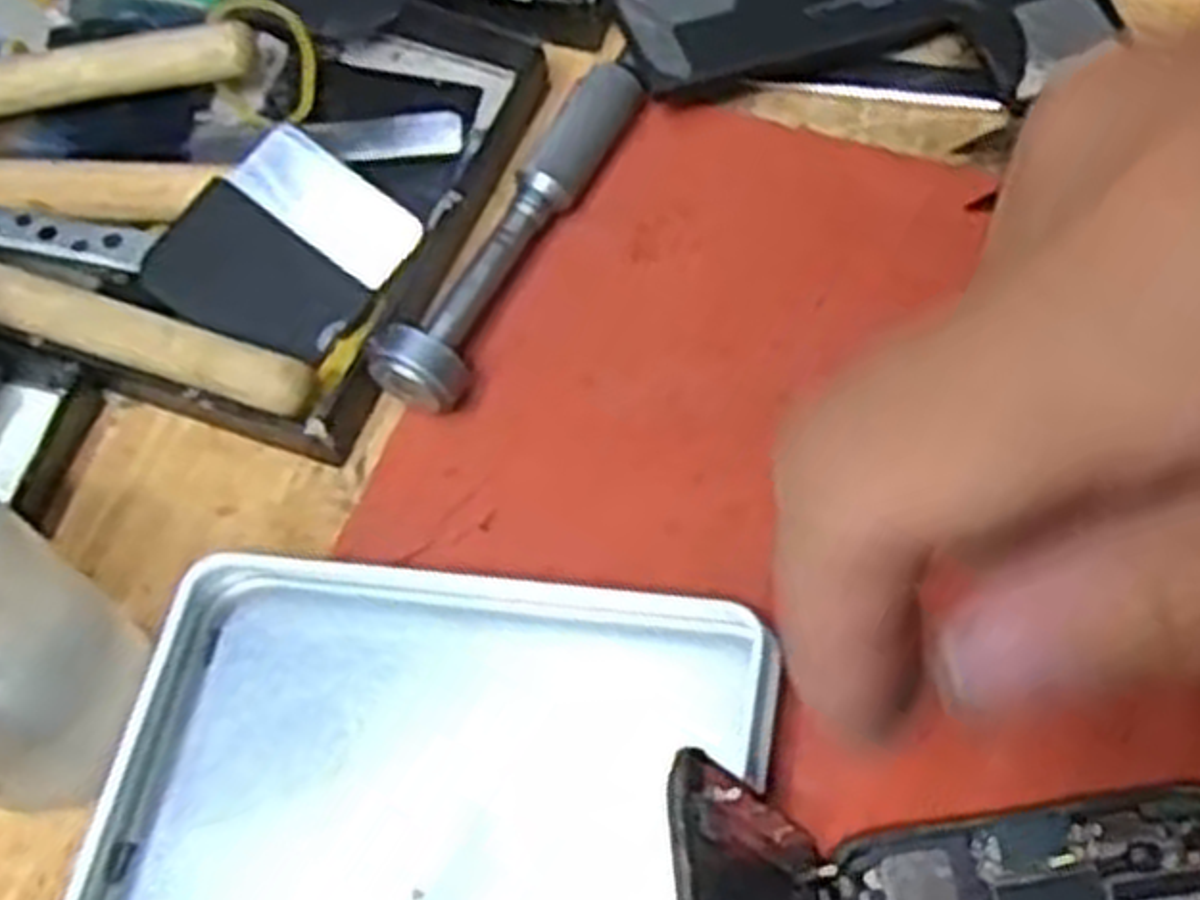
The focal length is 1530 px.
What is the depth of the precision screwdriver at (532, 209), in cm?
29.1
